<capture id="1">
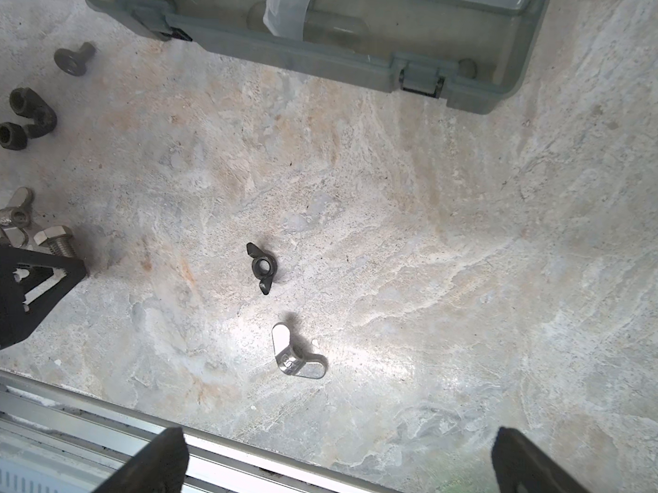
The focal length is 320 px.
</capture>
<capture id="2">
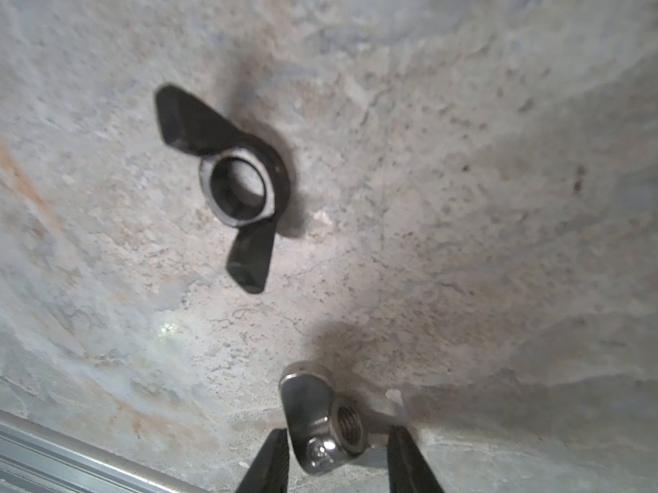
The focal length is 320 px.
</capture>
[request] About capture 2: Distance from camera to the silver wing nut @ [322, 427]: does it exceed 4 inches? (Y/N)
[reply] N
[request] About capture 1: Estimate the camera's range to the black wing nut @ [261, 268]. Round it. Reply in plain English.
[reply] The camera is 10 inches from the black wing nut @ [261, 268].
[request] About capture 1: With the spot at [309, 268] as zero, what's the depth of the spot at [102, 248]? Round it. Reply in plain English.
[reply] Looks like 2 inches.
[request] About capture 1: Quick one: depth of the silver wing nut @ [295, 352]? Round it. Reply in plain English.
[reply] Roughly 10 inches from the viewpoint.
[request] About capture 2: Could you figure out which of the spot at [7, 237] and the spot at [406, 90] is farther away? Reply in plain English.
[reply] I think the spot at [7, 237].
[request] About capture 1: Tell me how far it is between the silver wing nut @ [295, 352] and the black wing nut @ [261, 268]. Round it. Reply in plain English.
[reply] roughly 3 inches
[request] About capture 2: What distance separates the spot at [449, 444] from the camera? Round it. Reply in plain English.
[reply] It's 4 inches away.
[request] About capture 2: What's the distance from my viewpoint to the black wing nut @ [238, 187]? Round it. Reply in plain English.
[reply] Roughly 3 inches.
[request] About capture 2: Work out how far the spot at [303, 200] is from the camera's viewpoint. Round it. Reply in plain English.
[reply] Estimated at 3 inches.
